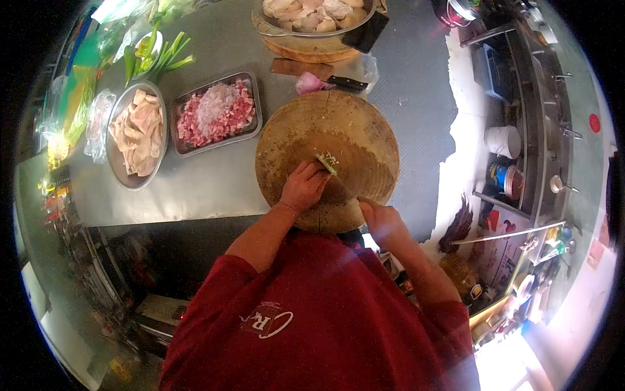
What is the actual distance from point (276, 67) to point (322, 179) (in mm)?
373

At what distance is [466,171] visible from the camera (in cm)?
134.2

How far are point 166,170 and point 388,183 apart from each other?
0.71 m

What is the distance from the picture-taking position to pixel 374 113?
444 mm

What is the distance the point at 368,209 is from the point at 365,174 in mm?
122

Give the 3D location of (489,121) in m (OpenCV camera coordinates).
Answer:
(1.434, -0.672, 1.101)

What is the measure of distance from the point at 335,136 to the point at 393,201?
1.06 m

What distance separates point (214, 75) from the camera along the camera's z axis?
0.44 metres

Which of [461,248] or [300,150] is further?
[461,248]

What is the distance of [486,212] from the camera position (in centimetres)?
136.0

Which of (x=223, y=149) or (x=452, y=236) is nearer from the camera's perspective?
(x=223, y=149)

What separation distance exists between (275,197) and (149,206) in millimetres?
534

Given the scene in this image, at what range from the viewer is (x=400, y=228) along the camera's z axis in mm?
395

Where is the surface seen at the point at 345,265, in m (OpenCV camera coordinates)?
(0.056, 0.131, 0.400)

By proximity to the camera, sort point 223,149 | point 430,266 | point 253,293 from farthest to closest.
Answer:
1. point 223,149
2. point 430,266
3. point 253,293

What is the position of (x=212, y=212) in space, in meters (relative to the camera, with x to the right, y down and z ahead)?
(-0.352, 0.035, 0.595)

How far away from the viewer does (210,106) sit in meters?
0.42

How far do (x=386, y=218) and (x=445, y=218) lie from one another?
1.44 metres

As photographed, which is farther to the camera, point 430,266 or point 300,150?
point 300,150

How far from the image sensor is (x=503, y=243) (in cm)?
116.4

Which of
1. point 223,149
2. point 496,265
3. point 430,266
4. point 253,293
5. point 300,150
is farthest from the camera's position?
point 496,265

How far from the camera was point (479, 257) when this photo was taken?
4.443ft

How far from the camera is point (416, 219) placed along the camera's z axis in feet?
4.73
